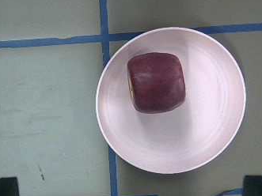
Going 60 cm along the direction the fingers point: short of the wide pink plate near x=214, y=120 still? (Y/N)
N.
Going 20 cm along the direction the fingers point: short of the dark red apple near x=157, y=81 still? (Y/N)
Y.
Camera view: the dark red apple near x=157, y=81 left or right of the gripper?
For the dark red apple near x=157, y=81, it's right.
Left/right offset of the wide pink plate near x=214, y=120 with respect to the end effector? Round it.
13 cm to the right, more or less.
